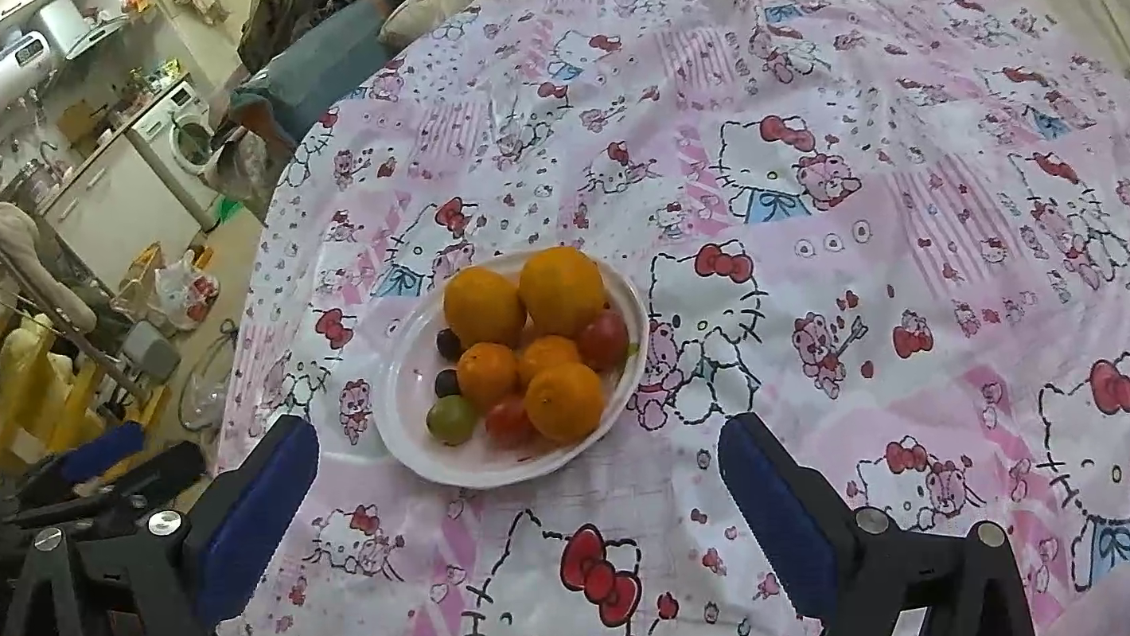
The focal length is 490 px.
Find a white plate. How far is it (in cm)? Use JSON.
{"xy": [407, 384], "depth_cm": 35.4}
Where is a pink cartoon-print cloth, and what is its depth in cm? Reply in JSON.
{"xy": [888, 212], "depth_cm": 26.2}
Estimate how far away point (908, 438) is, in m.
0.18
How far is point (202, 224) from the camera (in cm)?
234.8
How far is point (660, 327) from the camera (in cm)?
31.0
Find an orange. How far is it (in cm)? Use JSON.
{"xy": [561, 283], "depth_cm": 31.3}
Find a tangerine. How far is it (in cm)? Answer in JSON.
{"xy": [486, 369], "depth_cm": 31.0}
